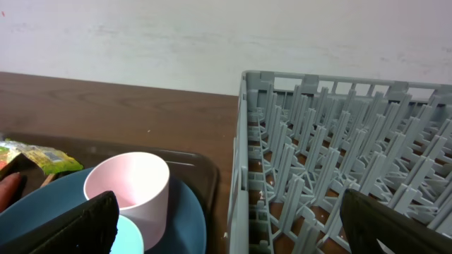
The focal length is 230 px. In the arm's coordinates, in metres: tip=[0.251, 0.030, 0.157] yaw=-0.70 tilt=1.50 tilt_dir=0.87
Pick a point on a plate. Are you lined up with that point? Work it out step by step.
Plate: pixel (57, 197)
Where the gripper would land if lowered vertically: below the picture
Error right in the picture ≈ -0.180 m
Error up in the picture ≈ 0.113 m
Picture right, in the arm's axes = (cos(yaw), sin(yaw)) = (cos(-0.70), sin(-0.70)) = (0.765, -0.644)
Picture up, in the arm's axes = (-sin(yaw), cos(yaw)) = (0.644, 0.765)
Move = error right × picture right + error up × picture up = -0.180 × (0.765, -0.644) + 0.113 × (0.644, 0.765) = (-0.065, 0.202) m
Target = tip + move = (0.251, 0.030) + (-0.065, 0.202) = (0.186, 0.232) m
Distance to move = √((-0.065)² + 0.202²) = 0.212 m
Lined up (within 0.02 m)? 0.212 ≥ 0.02, so no
